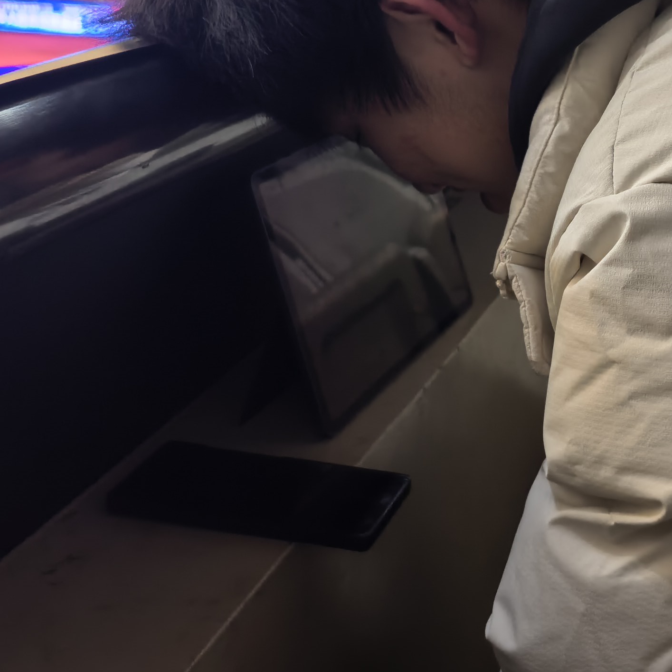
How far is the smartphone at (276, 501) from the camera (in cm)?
80.6
